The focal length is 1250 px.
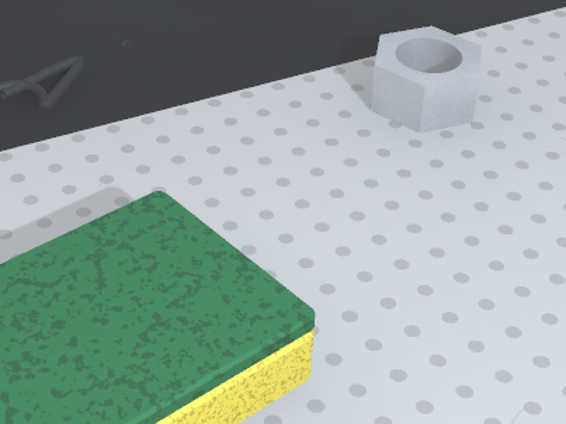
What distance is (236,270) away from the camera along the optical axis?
1.170 feet

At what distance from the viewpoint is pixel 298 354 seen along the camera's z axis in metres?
0.347

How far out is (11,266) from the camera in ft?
1.161

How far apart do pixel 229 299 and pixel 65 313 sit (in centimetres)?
4.5

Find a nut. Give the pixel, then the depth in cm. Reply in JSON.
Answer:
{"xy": [420, 90], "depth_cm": 45.1}

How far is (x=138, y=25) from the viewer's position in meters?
0.515

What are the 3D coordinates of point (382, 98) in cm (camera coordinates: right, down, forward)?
(3.7, -4.2, 46.5)

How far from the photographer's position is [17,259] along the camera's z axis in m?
0.356

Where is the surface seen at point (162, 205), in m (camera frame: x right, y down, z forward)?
(-0.037, -0.002, 0.378)

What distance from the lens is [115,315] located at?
34.0cm

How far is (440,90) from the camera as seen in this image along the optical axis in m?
0.452

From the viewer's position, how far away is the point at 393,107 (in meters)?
0.463

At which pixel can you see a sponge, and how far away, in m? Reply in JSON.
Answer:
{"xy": [72, 367], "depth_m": 0.324}
